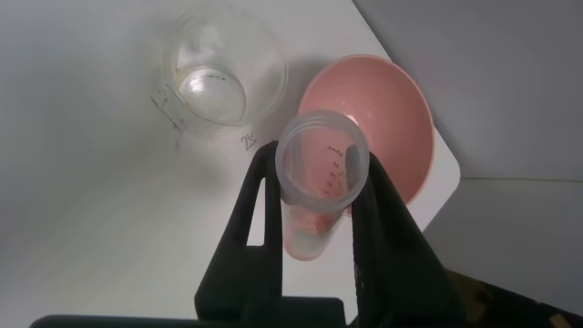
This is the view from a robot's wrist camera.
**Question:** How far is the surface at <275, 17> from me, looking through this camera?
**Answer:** 31.4 centimeters

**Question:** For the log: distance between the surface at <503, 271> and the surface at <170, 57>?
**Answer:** 64.9 centimeters

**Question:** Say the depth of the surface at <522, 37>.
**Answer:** 25.2 centimeters

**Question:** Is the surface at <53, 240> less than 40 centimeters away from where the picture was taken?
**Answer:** Yes

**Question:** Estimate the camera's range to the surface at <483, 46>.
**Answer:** 28.0 centimeters

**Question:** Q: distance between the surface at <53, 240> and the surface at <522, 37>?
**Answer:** 42.9 centimeters

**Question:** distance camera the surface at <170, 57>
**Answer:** 27.5 centimeters

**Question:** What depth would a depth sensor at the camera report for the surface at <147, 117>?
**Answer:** 26.6 centimeters

